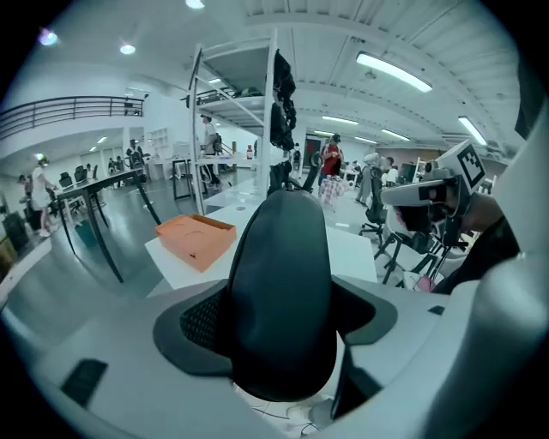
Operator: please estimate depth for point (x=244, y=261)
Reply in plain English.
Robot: It's roughly 9.5 centimetres from the lens.
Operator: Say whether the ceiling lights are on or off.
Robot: On
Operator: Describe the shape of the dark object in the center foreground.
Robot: Elongated and rounded
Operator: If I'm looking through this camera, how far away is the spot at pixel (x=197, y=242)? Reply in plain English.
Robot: Somewhere near 35.8 centimetres.
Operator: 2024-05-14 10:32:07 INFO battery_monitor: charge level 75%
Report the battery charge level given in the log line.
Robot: The battery charge level is 75%.
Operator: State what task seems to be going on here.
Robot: A robot appears to be operating at a white table in a shared workspace, though the exact task isn't clear.
